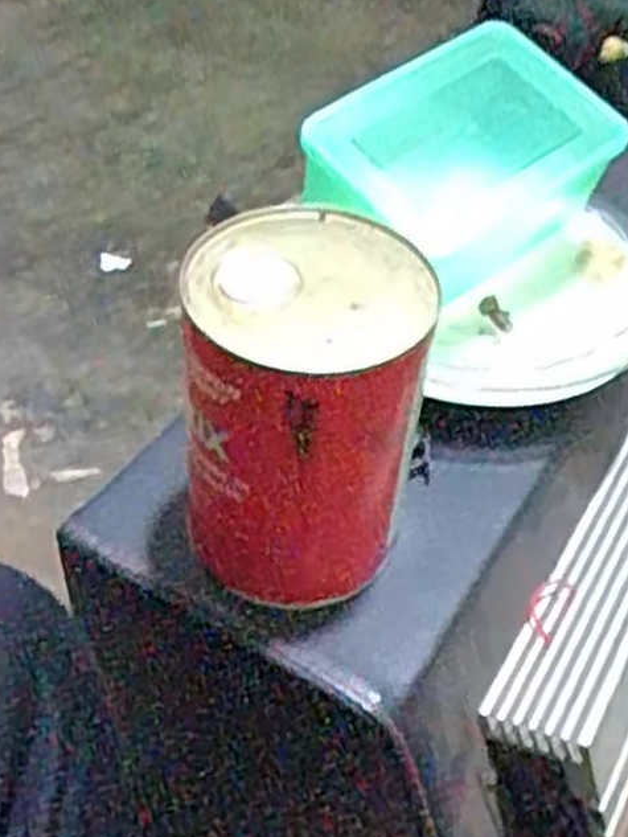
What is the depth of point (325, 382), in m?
0.38
